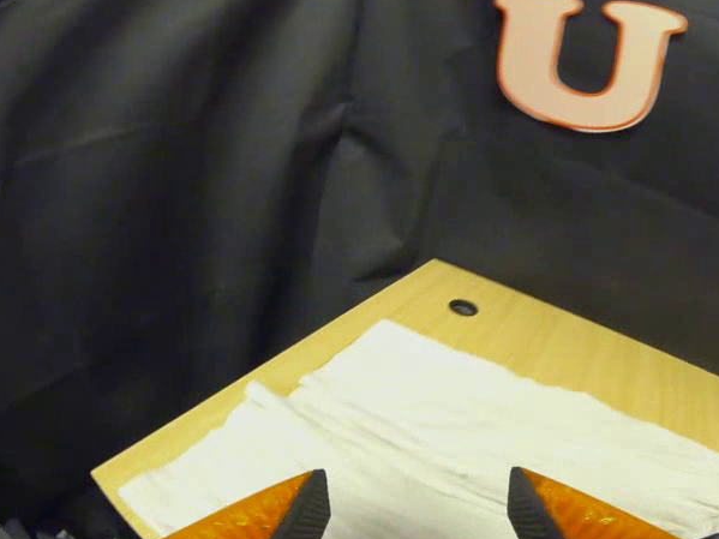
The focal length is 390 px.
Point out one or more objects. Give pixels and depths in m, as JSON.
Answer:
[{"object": "light wooden table", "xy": [610, 354], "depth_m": 0.589}]

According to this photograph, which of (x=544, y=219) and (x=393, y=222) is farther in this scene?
(x=393, y=222)

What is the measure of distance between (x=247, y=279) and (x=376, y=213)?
32.3cm

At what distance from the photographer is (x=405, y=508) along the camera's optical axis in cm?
32.8

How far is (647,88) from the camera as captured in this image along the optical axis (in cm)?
39.8

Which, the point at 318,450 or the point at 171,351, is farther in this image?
the point at 171,351

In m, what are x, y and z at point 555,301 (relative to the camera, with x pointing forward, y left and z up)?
(0.692, -0.390, -0.068)

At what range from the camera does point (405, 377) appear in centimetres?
52.6

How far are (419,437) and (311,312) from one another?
49.5 centimetres

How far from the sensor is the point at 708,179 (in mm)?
386

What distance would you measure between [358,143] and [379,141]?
1.95 inches

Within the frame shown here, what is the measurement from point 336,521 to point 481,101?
753 mm

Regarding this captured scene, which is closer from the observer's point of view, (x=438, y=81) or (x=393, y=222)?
(x=438, y=81)

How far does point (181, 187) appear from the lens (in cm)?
64.3

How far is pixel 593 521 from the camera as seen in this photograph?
0.076m

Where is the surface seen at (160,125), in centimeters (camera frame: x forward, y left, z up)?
(55.7, 35.0, 28.7)

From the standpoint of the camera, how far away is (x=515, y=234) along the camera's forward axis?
69.0 centimetres

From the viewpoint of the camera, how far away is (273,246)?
0.813m
